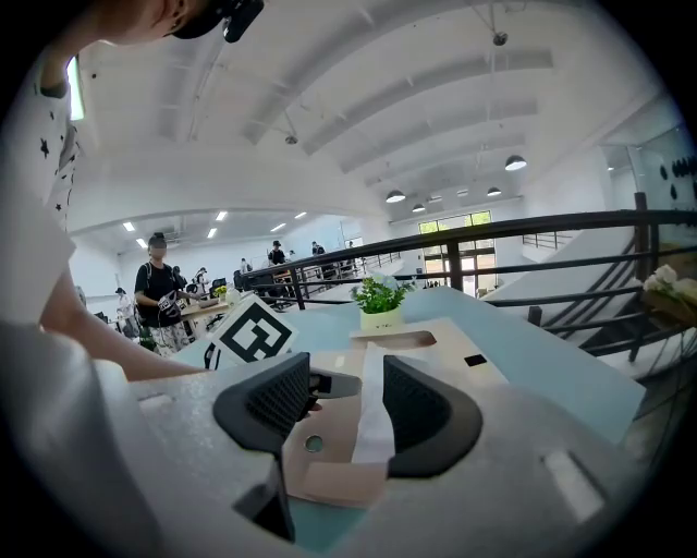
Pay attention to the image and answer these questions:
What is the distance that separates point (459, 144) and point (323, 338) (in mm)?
5821

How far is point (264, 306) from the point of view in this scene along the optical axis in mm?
163

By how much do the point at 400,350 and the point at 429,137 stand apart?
16.913 feet

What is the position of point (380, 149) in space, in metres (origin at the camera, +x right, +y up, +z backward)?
(0.984, 3.475, -3.854)

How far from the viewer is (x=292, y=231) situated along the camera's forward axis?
5945 millimetres

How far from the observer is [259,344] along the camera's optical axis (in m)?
0.143

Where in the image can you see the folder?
(328,435)

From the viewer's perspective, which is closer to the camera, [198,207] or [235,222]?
[198,207]

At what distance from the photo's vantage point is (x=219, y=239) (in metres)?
5.208

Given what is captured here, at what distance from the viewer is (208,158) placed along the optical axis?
213.6 centimetres

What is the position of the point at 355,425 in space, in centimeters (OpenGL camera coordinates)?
(1.6, -21.9, -19.2)

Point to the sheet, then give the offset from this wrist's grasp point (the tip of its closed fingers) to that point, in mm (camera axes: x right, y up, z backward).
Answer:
[376,399], offset (58, -148, -124)

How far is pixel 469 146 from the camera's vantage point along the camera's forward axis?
331.7 cm

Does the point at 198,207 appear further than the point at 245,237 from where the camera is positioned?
No

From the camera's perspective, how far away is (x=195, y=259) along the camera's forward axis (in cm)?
472.5

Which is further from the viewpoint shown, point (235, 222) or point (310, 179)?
point (235, 222)

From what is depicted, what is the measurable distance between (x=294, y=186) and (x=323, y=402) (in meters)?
4.346

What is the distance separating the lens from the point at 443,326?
0.309m

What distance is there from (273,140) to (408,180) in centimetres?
463.1
